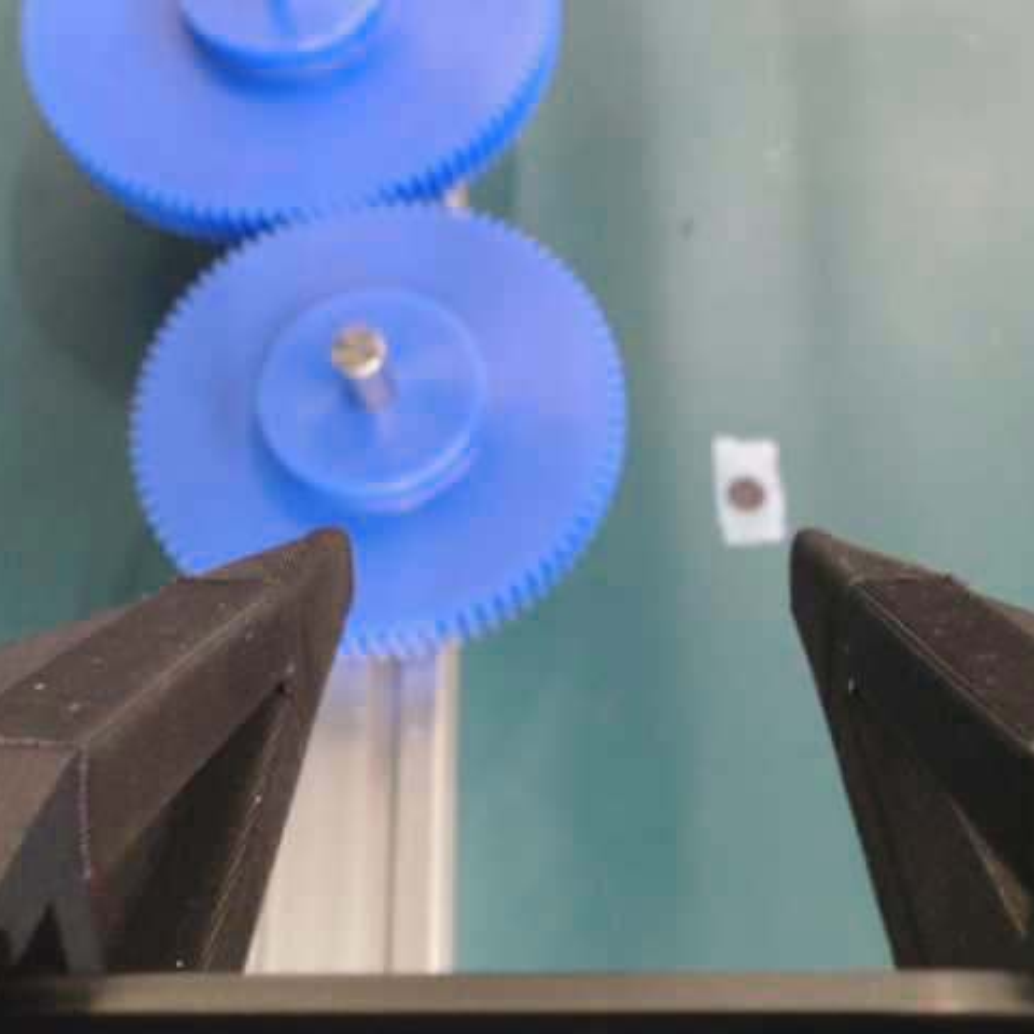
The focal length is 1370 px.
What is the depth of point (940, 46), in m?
0.451
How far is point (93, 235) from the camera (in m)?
0.425
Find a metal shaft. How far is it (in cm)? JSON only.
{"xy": [358, 352], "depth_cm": 31.6}
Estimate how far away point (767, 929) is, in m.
0.342
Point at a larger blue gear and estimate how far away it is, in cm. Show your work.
Position in the image: (287, 98)
Opposite edges: (46, 119), (526, 119)
Size in the image = 526 - 46 = 480 px
Physical size ≈ 13.4 cm
Depth = focal length * physical size / size in the image = 1370 * 13.4 / 480 = 38.2 cm
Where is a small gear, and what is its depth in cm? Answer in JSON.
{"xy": [380, 423], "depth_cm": 32.9}
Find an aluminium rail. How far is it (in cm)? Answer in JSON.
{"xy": [373, 843], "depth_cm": 34.5}
